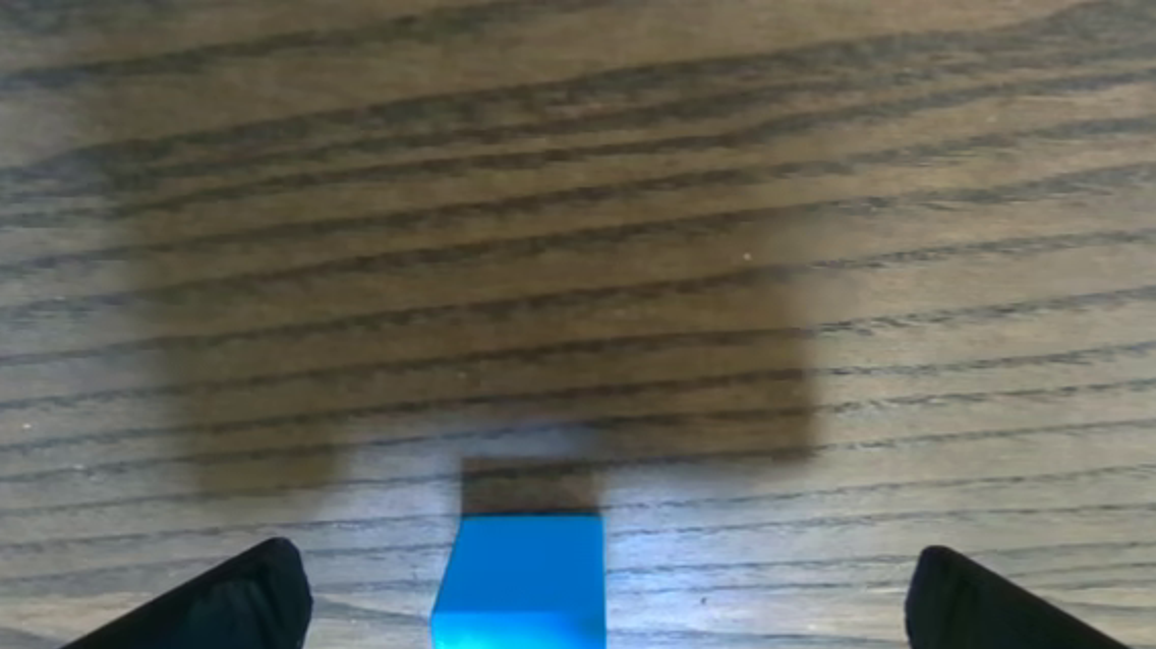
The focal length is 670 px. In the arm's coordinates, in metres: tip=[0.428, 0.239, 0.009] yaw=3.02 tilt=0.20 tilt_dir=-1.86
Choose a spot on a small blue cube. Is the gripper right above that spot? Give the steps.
Small blue cube: at (522, 623)
Spot straight below the gripper: (604, 565)
Error right in the image ≈ -0.012 m
Error up in the image ≈ -0.004 m
Image right, in the arm's axes = (cos(yaw), sin(yaw)) = (cos(3.02), sin(3.02)) = (-0.993, 0.121)
Image up, in the arm's axes = (-sin(yaw), cos(yaw)) = (-0.121, -0.993)
Move = error right · image right + error up · image up = -0.012 · (-0.993, 0.121) + (-0.004) · (-0.121, -0.993) = (0.012, 0.003) m
Target = tip + move = (0.428, 0.239) + (0.012, 0.003) = (0.440, 0.242) m
Length of the move = √(0.012² + 0.003²) = 0.012 m
Lined up (within 0.02 m)? 0.012 < 0.02, so yes
